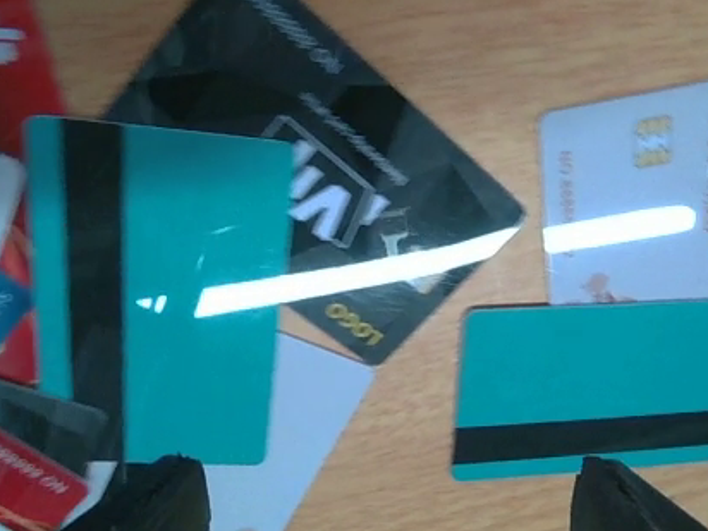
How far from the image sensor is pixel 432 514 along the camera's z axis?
0.190 m

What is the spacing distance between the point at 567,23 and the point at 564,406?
0.099 meters

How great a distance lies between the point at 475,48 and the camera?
0.139m

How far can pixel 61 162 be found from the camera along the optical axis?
0.458 ft

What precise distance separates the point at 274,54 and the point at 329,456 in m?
0.102

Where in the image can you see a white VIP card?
(648, 184)

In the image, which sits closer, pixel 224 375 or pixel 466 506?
pixel 224 375

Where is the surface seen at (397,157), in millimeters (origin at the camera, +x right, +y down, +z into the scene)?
(10, -24, 146)

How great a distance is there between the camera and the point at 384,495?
0.185 metres

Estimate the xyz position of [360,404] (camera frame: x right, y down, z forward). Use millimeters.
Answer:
(2, 35, 172)

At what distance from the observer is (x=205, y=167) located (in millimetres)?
143

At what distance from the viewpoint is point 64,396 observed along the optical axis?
16.2 centimetres

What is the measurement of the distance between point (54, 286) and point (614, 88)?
0.131 metres

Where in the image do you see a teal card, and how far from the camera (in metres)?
(158, 289), 0.153 metres

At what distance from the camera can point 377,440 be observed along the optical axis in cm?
17.8

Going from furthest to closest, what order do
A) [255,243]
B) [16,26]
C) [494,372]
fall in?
1. [494,372]
2. [255,243]
3. [16,26]

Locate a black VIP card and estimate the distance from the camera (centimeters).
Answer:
(354, 219), 15.1 centimeters

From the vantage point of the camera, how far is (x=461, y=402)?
17.5 cm

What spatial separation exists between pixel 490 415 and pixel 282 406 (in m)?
0.055

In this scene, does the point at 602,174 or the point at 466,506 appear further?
the point at 466,506
